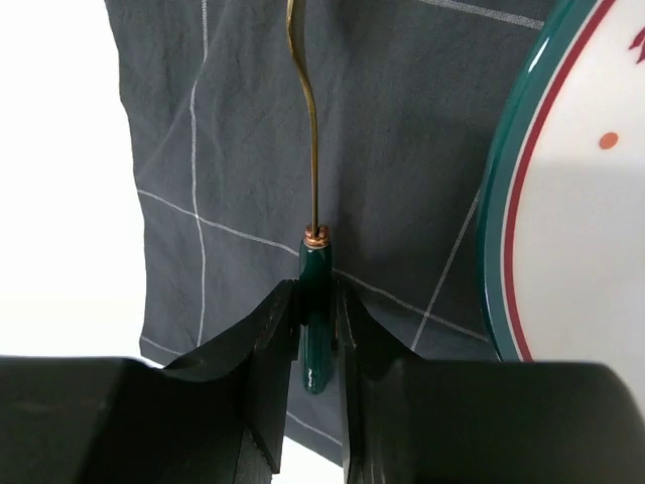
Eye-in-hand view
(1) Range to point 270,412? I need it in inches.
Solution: about 3 in
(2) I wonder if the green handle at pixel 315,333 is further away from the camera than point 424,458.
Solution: yes
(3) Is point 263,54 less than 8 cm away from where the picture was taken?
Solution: no
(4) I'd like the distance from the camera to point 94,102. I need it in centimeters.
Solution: about 16 cm
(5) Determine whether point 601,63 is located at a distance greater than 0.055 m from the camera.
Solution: yes
